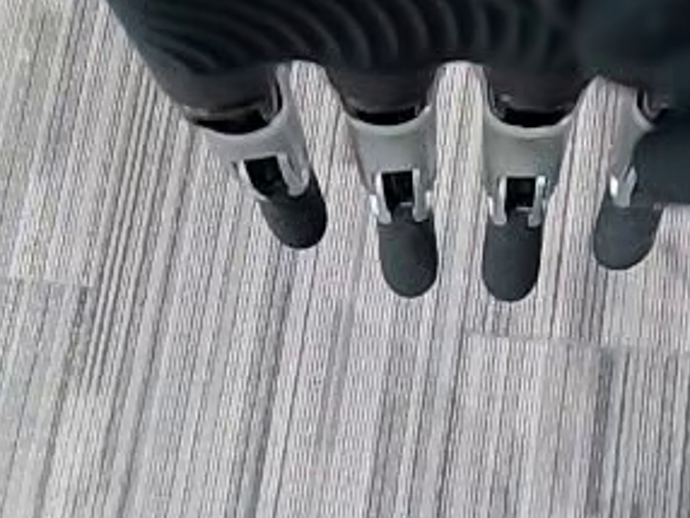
Tell me the distance from the camera to point (478,302). Measure in cm. Spell it out.
Fifty-seven centimetres.
Distance of point (517,369) from the lens (cm)? Spell it out.
Fifty-six centimetres.
how far point (56,201) from point (281,220)
Measure in cm. Spell it out.
Fifty-one centimetres.
How far is point (281,220) from me, looking through this camera (cm)? Spell it out.
Eighteen centimetres.
Which has the larger distance to the camera, point (56,201) or point (418,485)?
Point (56,201).
